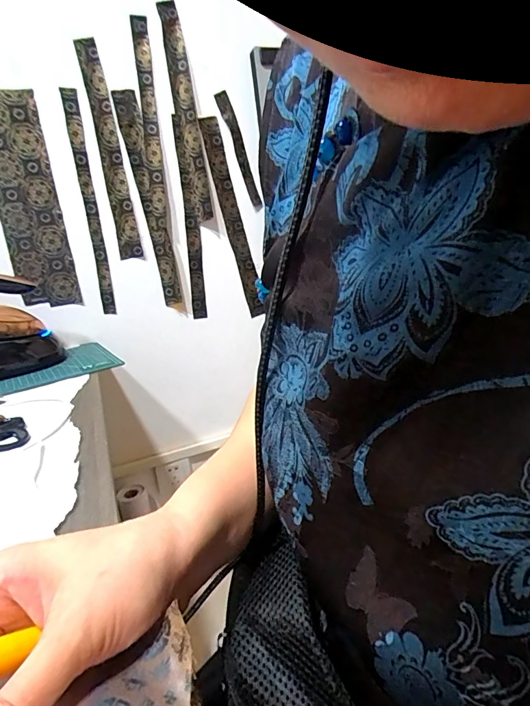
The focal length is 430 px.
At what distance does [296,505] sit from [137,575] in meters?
0.08

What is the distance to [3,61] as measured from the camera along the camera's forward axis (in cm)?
81.3

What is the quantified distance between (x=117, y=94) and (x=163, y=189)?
0.654ft

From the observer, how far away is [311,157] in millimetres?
178

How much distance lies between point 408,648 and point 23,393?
0.66 metres

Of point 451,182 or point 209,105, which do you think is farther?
point 209,105

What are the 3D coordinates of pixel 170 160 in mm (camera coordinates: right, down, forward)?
(-210, -426, 946)

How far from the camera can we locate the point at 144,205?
94.4 centimetres

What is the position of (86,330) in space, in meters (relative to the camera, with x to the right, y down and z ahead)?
(-0.392, -0.049, 0.940)

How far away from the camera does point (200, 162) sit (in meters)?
0.96

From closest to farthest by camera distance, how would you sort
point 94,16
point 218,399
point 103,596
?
point 103,596
point 94,16
point 218,399

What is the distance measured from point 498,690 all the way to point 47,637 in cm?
17.0

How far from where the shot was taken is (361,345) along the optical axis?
15.4 cm

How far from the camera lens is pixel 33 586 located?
7.66 inches

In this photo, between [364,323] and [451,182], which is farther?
[364,323]

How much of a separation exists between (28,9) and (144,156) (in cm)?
30.0

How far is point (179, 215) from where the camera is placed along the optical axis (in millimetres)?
975

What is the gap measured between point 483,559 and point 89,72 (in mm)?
1052

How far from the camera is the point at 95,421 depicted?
52.1 centimetres

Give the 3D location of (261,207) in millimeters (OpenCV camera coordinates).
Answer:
(-9, -352, 1035)

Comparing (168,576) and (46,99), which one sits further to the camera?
(46,99)

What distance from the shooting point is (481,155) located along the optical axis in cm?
11.6

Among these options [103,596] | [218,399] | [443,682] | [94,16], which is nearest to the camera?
[443,682]
